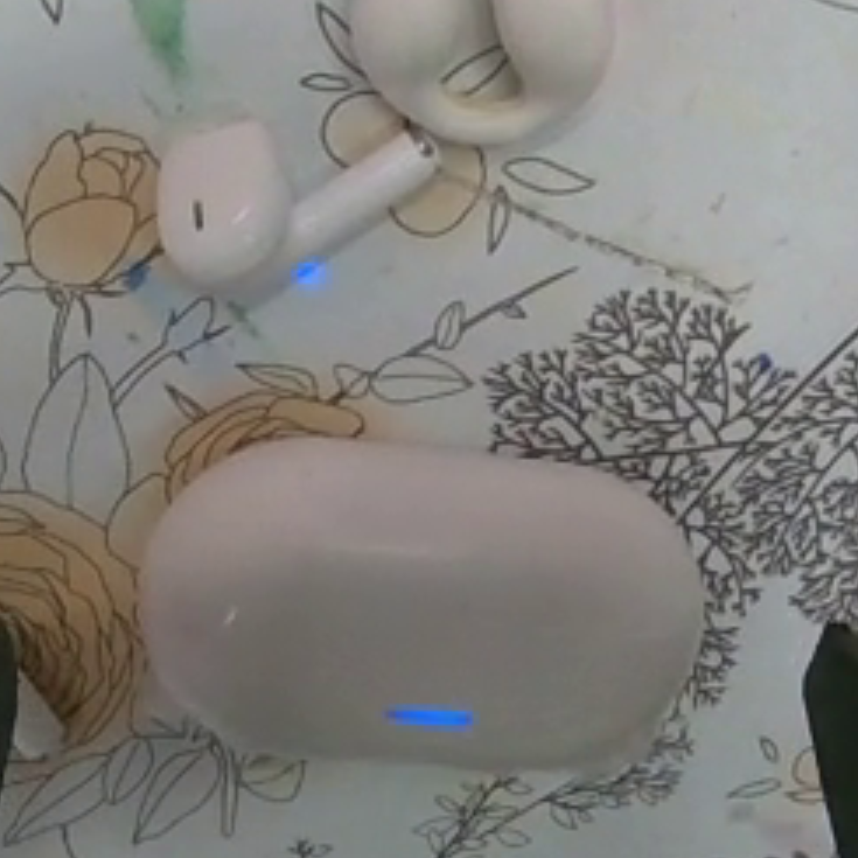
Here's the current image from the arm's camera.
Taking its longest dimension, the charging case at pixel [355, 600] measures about 0.066 meters.
